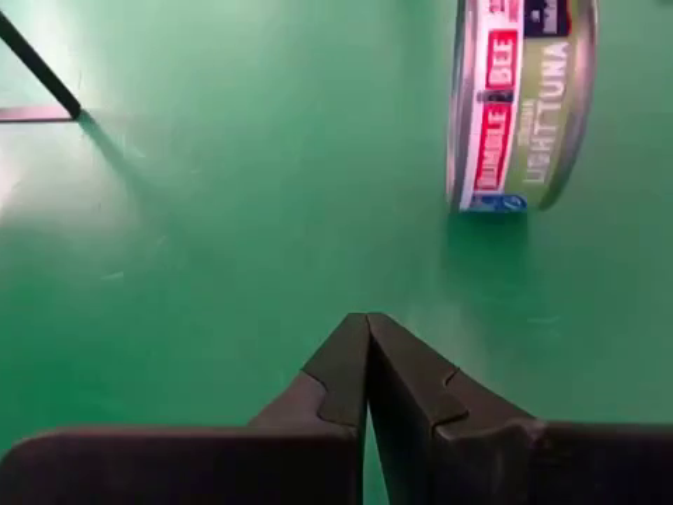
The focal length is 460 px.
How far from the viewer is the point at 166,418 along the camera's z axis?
6.66 inches

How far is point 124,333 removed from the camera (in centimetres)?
19.1

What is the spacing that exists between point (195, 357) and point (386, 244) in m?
0.090

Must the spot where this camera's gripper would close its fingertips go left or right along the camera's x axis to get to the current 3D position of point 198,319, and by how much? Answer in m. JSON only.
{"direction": "left", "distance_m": 0.066}

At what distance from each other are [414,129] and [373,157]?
25 mm

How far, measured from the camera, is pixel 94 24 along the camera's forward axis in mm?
320

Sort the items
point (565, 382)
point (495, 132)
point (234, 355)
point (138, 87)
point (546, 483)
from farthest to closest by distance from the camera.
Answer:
point (138, 87), point (234, 355), point (565, 382), point (495, 132), point (546, 483)

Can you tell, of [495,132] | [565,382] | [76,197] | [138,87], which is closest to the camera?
[495,132]

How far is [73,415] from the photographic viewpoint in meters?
0.176

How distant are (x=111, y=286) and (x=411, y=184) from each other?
14.4cm

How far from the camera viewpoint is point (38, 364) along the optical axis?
19.0 cm

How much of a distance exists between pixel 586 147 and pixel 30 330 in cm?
26.0

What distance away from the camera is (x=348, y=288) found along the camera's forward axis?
0.184 meters

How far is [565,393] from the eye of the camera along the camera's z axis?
0.498 ft

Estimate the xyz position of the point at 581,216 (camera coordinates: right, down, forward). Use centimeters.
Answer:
(9.8, -1.4, 18.3)

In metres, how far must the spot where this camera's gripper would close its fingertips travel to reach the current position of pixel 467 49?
0.084

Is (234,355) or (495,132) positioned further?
(234,355)

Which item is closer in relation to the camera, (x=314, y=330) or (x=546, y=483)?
(x=546, y=483)

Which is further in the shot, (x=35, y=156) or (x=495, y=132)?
(x=35, y=156)

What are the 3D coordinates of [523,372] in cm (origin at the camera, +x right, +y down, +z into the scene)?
(6.5, 4.1, 15.7)

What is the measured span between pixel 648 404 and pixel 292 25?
263mm

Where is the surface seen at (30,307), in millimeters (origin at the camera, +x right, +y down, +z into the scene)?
(-142, 26, 205)

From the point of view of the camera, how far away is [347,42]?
0.858 ft

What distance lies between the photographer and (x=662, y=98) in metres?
0.205

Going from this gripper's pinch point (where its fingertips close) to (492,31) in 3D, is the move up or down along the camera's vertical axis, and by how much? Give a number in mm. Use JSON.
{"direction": "up", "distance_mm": 80}

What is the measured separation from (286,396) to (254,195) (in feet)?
0.530

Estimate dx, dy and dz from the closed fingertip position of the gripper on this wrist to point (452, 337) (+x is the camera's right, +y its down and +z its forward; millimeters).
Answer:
(34, 11, 58)
